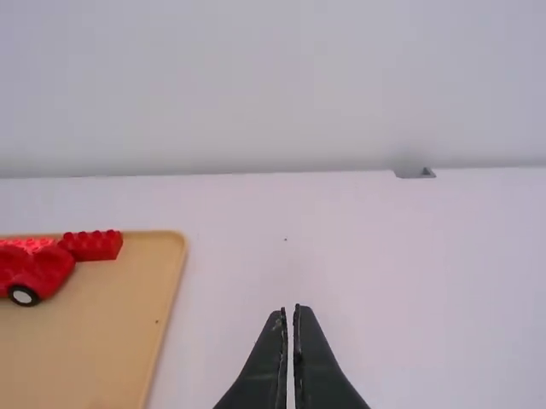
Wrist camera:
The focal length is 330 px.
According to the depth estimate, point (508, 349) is 289 mm from the camera.
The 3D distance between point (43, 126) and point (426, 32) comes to 606 mm.
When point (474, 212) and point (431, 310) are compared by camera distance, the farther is point (474, 212).
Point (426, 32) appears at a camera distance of 480 mm.
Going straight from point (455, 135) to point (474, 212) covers 174 mm.
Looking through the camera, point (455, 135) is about 572 mm away.
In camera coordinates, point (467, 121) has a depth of 559 mm.
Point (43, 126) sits 525 mm from the camera.
